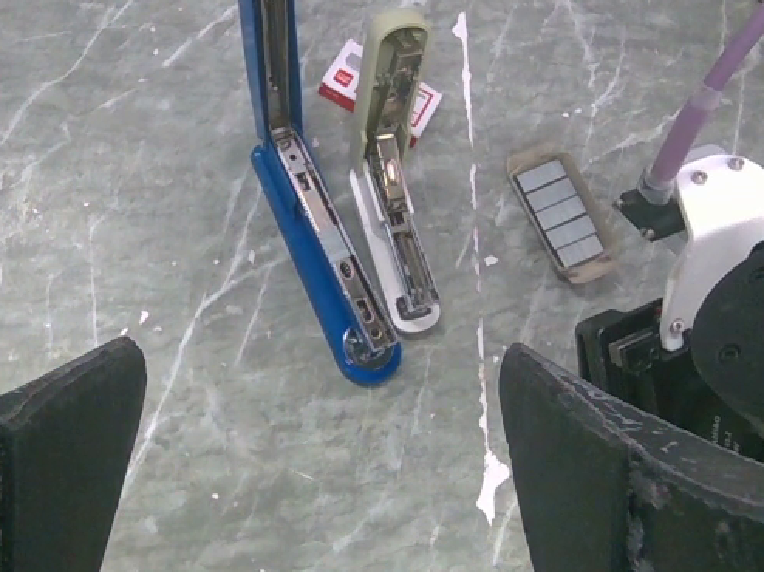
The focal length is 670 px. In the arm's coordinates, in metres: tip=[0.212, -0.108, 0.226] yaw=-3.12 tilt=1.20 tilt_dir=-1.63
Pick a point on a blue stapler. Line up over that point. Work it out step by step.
Blue stapler: pixel (311, 245)
Where the gripper would land: (245, 428)
Offset right in the picture ~ 0.030 m
Offset up in the picture ~ 0.098 m
Picture right, in the arm's axes = (cos(yaw), sin(yaw)) = (cos(-3.12), sin(-3.12)) = (-1.000, -0.022)
Picture up, in the arm's axes = (-sin(yaw), cos(yaw)) = (0.022, -1.000)
Move = offset right * picture right + offset up * picture up = 0.030 * (-1.000, -0.022) + 0.098 * (0.022, -1.000) = (-0.028, -0.099) m
Target = tip + move = (0.212, -0.108) + (-0.028, -0.099) = (0.184, -0.207) m
Distance to move = sqrt((-0.028)**2 + (-0.099)**2) = 0.103 m
Lined up before moving (within 0.02 m)? 0.103 >= 0.02, so no
